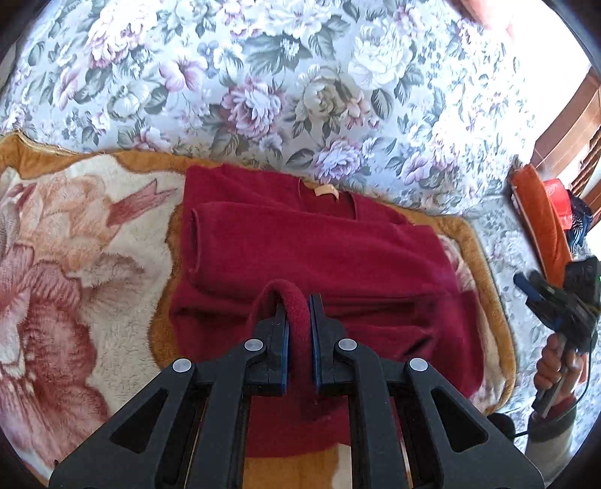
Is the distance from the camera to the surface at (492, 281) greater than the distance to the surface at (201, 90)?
Yes

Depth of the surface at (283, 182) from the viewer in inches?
11.9 in

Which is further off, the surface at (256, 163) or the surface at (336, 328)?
The surface at (256, 163)

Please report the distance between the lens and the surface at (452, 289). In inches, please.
11.2 in

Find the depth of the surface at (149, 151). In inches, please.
10.1 in

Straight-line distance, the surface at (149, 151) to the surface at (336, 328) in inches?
12.7 in

